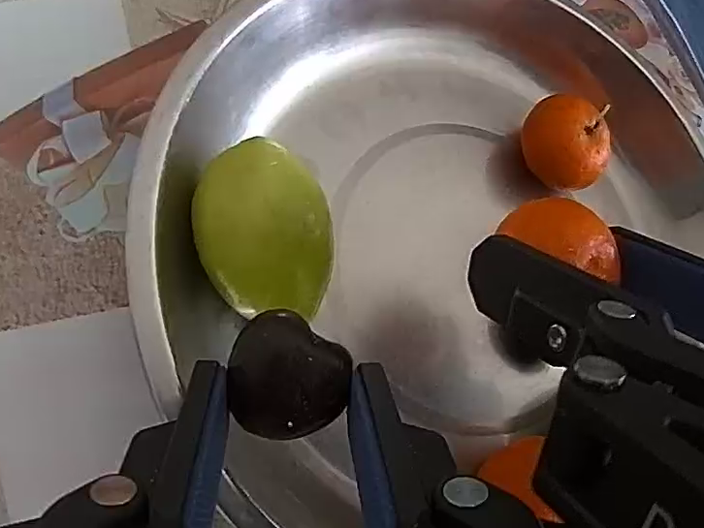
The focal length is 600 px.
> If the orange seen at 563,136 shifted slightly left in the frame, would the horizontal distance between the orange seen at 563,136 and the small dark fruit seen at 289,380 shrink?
yes
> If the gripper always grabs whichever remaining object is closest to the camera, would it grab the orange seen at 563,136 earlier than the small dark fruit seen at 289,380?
no
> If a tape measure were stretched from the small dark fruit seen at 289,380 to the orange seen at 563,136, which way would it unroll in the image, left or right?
right
